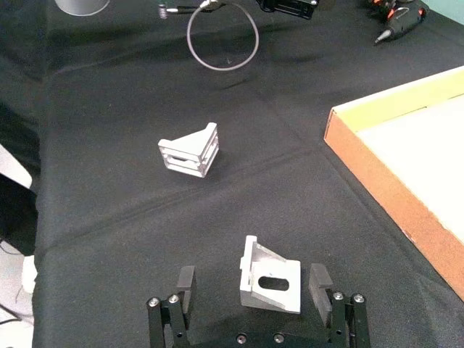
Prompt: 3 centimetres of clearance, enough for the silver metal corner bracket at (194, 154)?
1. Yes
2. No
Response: 2

